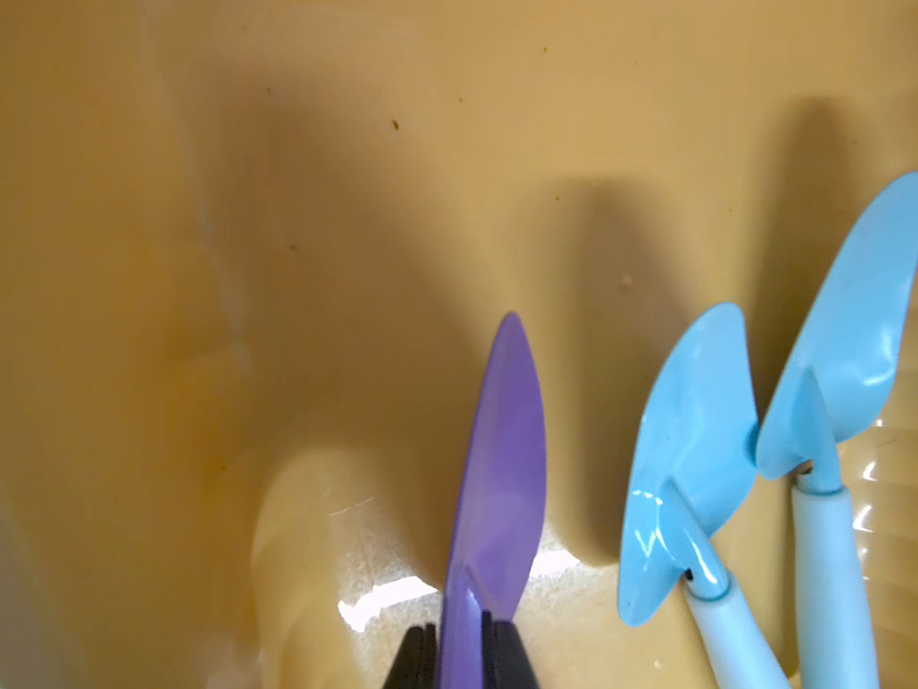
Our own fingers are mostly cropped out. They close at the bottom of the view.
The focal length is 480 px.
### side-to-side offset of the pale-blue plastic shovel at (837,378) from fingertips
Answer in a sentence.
Measured left/right from the fingertips, the pale-blue plastic shovel at (837,378) sits 133 mm to the right.

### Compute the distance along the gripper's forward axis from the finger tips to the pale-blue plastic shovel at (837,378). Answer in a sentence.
Ignoring sideways offset, the pale-blue plastic shovel at (837,378) is ahead of the fingertips along the gripper's pointing direction by 86 mm.

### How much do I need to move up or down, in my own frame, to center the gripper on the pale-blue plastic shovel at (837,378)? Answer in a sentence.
To line the gripper up with the pale-blue plastic shovel at (837,378) in its own frame, it must move 16 mm up.

